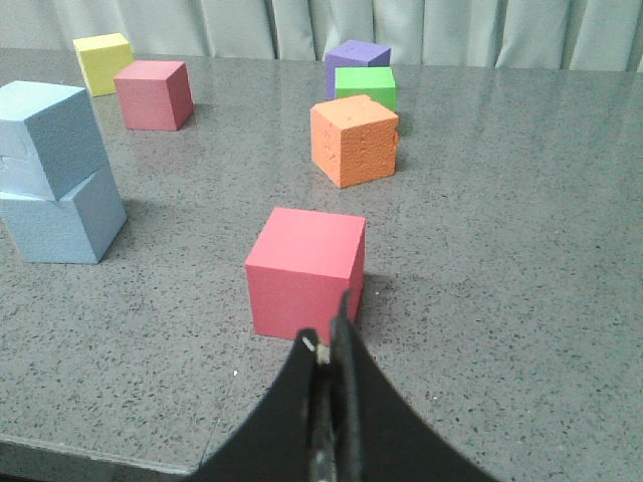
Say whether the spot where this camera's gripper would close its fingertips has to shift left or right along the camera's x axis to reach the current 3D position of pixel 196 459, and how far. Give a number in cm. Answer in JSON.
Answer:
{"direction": "left", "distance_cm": 6.5}

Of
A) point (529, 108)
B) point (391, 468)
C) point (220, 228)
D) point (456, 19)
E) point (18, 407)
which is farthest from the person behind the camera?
point (456, 19)

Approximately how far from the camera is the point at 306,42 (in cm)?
74.8

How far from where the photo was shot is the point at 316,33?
2.451ft

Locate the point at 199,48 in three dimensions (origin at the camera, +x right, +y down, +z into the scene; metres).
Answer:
(-0.188, -0.286, 0.787)

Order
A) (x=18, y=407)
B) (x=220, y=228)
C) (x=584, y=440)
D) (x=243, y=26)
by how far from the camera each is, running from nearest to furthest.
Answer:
1. (x=584, y=440)
2. (x=18, y=407)
3. (x=220, y=228)
4. (x=243, y=26)

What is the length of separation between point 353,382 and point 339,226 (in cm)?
22.6

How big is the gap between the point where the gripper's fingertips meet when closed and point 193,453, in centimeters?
17.7

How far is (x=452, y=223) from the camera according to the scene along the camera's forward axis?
413 millimetres

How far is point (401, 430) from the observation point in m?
0.073

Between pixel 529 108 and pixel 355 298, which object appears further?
pixel 529 108

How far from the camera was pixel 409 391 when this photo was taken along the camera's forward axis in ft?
0.928

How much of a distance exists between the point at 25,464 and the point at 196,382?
98 mm

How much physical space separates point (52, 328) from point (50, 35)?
0.684 metres

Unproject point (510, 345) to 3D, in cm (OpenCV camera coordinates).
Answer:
(11.9, 7.2, 30.7)

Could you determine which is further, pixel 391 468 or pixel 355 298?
pixel 355 298

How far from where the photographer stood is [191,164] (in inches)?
19.86

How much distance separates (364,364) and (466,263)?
29.6 centimetres

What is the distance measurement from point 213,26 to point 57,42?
0.932 feet

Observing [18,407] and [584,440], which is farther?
[18,407]

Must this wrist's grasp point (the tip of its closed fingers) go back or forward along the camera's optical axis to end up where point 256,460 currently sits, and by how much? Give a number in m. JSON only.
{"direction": "back", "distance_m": 0.050}

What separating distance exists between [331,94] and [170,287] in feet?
1.181

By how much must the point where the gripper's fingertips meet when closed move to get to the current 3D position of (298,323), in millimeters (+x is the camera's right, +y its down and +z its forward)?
(-15, 26, 187)

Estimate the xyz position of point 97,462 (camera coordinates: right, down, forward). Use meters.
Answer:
(-0.114, 0.121, 0.259)

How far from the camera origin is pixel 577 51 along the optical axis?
688mm

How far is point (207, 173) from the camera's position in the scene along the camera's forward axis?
1.603 feet

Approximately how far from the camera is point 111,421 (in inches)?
10.75
